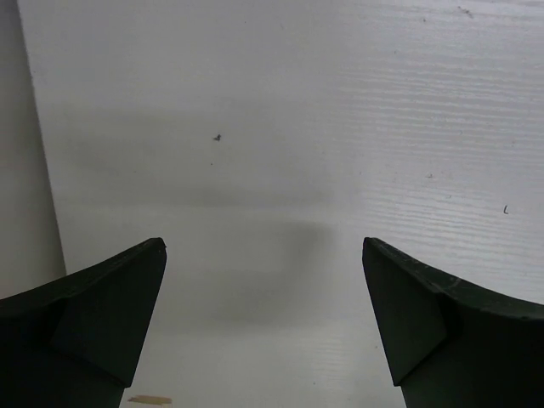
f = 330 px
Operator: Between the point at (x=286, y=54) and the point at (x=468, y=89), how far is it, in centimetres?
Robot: They're about 9 centimetres apart.
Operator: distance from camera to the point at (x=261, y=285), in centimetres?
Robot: The depth is 20 centimetres.
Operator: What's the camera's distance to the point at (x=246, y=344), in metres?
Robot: It's roughly 0.22 metres from the lens.
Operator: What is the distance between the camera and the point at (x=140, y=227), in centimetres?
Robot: Depth: 19 centimetres.
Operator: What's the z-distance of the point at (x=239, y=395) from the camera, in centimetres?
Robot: Estimated at 24 centimetres.
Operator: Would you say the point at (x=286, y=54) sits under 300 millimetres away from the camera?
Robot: Yes.
